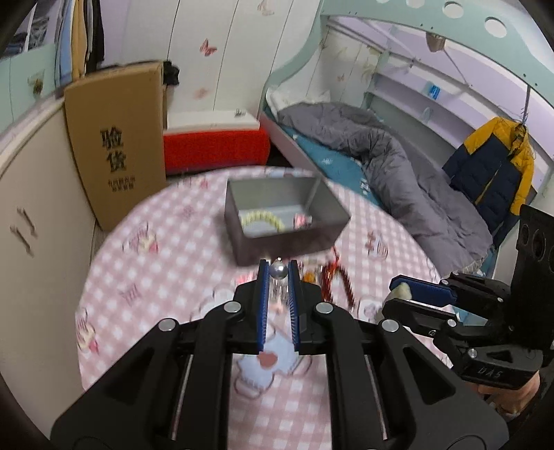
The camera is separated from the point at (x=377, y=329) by 0.064 m.
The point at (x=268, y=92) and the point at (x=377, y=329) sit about 1.687 m from each other.
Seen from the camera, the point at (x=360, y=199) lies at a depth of 0.416 m.
